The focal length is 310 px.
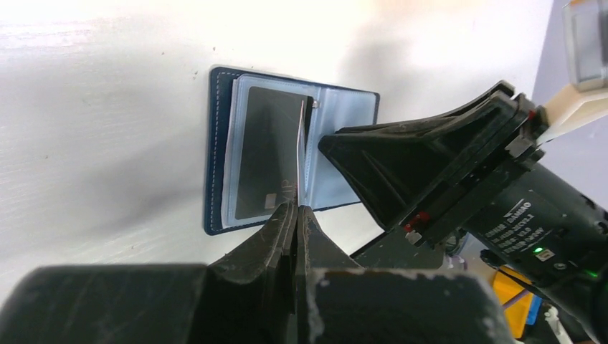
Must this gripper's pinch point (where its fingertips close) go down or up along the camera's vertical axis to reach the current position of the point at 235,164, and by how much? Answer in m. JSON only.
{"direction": "up", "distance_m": 0.024}

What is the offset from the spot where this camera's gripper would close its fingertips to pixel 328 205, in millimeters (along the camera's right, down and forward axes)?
(22, 9, 118)

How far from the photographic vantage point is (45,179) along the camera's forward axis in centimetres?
13.9

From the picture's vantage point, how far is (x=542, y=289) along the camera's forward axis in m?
0.173

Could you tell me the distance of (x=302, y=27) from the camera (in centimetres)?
20.8

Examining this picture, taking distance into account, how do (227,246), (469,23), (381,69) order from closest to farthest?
1. (227,246)
2. (381,69)
3. (469,23)

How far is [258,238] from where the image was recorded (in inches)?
3.84

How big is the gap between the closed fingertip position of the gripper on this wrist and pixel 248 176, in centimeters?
6.7

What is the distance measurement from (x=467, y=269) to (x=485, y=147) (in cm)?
53.0

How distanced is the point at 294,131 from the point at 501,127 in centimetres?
12.5

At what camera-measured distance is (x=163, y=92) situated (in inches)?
6.36

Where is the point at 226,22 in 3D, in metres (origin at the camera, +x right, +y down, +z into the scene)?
(-0.046, -0.086, 0.173)

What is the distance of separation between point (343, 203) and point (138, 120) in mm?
181

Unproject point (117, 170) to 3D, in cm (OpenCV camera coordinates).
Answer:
(-9.7, -0.3, 15.7)

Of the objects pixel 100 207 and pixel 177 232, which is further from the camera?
pixel 177 232

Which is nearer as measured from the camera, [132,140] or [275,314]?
[275,314]

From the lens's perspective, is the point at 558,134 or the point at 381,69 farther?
the point at 381,69

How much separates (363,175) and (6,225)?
188mm

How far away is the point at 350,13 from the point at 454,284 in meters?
0.242

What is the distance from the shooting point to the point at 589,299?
0.151 m

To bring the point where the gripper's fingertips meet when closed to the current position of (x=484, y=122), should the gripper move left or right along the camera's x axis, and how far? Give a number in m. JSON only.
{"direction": "right", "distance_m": 0.091}

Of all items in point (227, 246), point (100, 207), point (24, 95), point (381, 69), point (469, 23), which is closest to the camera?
point (24, 95)

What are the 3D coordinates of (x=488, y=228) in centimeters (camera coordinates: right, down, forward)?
(10.1, 3.0, 17.4)

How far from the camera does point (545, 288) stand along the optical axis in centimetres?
17.1

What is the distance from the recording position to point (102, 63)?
141 mm

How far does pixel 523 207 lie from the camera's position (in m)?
0.163

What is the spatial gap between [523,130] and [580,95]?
0.083 feet
